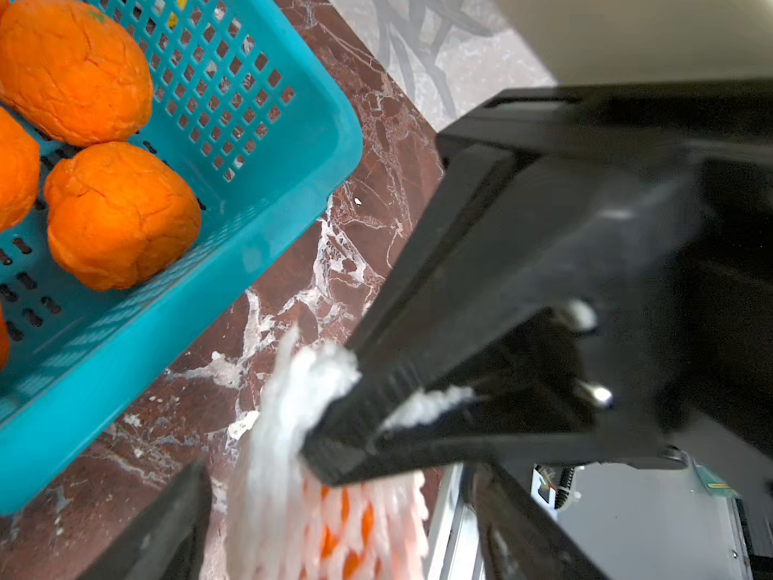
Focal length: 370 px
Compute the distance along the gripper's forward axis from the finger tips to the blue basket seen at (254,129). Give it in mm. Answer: 168 millimeters
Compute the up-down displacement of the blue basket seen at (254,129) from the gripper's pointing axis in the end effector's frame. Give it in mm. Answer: Up 59 millimeters
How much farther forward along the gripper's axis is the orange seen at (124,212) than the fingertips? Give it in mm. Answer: 87 millimeters
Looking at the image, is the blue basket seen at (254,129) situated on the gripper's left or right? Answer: Left
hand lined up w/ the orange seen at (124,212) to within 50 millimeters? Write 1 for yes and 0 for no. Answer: 0
